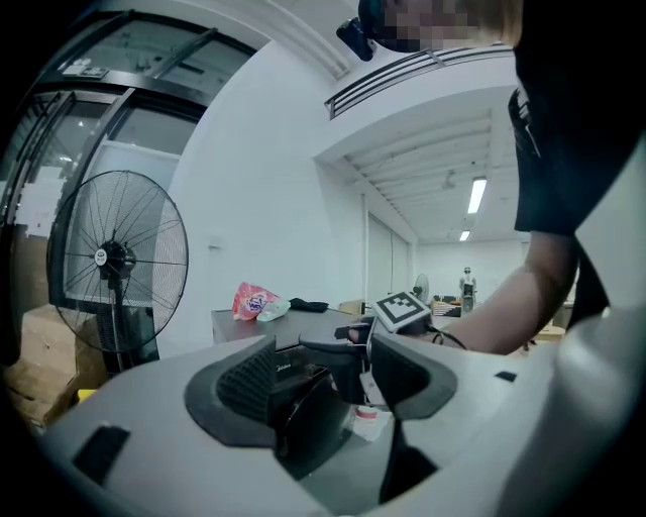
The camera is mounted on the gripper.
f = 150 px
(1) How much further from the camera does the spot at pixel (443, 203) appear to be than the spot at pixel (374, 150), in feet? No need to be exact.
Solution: 3 feet behind.
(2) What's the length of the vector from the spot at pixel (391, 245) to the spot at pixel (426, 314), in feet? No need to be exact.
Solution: 13 feet or so.
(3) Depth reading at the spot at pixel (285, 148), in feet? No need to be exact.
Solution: The camera is 4 feet from the spot at pixel (285, 148).
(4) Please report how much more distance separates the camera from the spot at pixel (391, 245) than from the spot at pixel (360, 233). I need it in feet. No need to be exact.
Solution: Approximately 5 feet.
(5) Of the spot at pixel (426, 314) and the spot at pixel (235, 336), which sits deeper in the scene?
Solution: The spot at pixel (235, 336) is deeper.
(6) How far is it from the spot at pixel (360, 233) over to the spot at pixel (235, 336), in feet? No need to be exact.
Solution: roughly 7 feet
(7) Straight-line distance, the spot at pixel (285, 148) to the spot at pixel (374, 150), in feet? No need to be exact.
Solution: About 4 feet.
